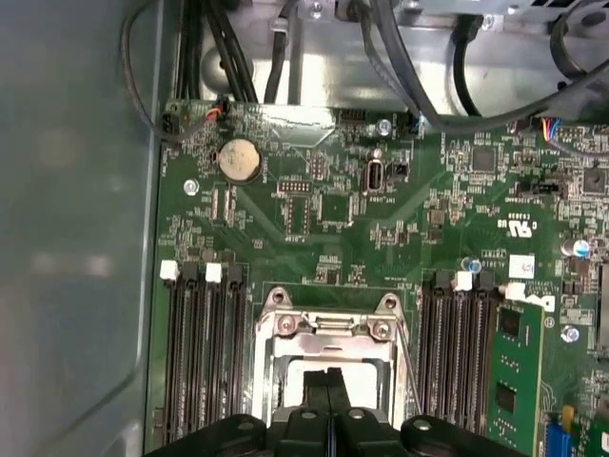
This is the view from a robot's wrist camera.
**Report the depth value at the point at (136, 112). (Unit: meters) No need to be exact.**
0.16

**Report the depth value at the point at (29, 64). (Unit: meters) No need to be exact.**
0.10

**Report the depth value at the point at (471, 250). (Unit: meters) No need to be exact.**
0.19

